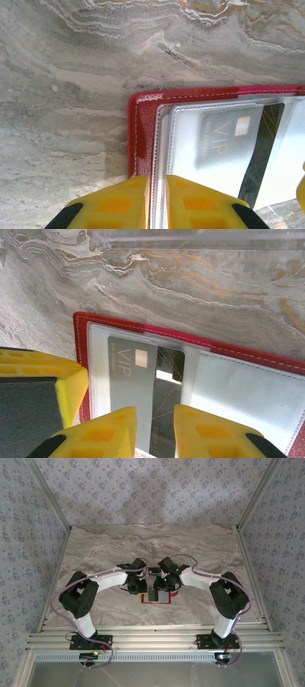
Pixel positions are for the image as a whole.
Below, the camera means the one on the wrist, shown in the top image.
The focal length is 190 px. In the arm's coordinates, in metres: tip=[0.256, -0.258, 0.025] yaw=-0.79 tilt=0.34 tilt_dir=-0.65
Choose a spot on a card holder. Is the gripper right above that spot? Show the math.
Card holder: at (138, 124)
Where the gripper would land: (152, 175)
Gap right in the picture ≈ -0.007 m
Gap up in the picture ≈ 0.030 m
Picture right, in the arm's axes = (cos(yaw), sin(yaw)) = (cos(-0.79), sin(-0.79)) = (0.704, -0.710)
Picture up, in the arm's axes = (-sin(yaw), cos(yaw)) = (0.710, 0.704)
Move = gap right × picture right + gap up × picture up = -0.007 × (0.704, -0.710) + 0.030 × (0.710, 0.704) = (0.016, 0.026) m
Target = tip + move = (0.256, -0.258) + (0.016, 0.026) = (0.272, -0.232) m
Distance to move = √(0.016² + 0.026²) = 0.031 m
Lined up (within 0.02 m)? 0.031 ≥ 0.02, so no
